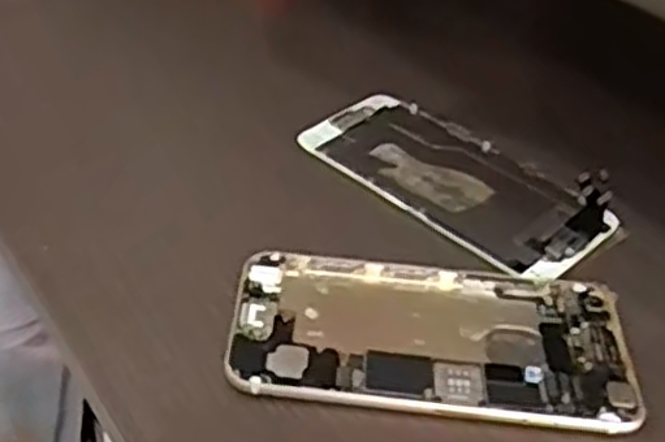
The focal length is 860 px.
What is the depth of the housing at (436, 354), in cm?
30.6
